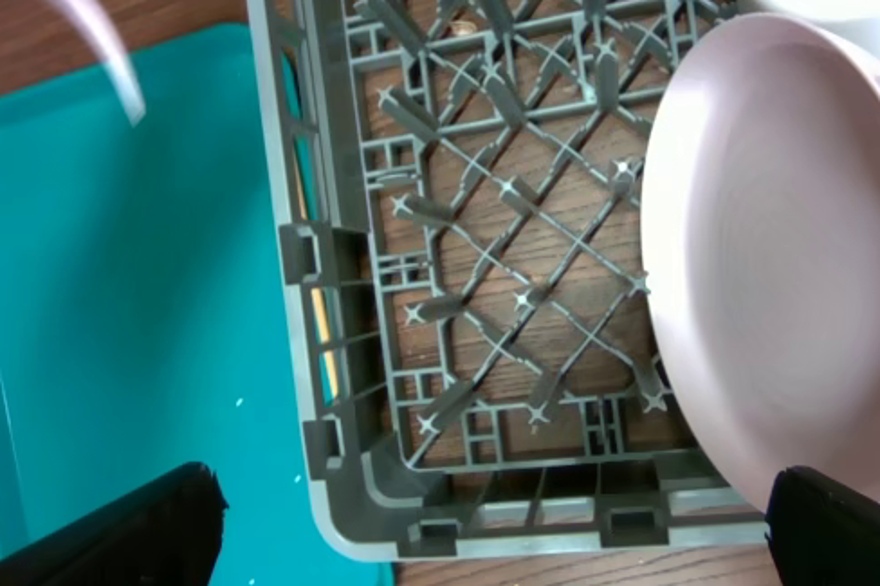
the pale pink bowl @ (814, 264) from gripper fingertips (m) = 0.174
